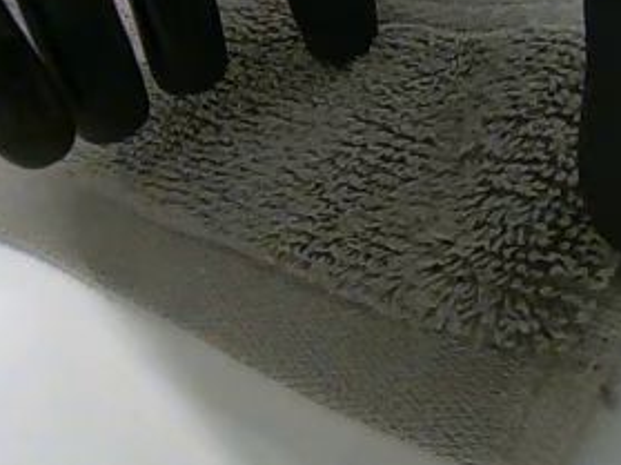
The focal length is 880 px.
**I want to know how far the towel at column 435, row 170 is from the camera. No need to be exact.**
0.14 m.

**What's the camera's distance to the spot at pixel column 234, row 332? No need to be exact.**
Roughly 0.14 m from the viewpoint.

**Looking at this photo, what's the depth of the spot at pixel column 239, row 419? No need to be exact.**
I'd estimate 0.14 m.

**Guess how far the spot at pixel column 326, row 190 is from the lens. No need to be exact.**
I'd estimate 0.14 m.

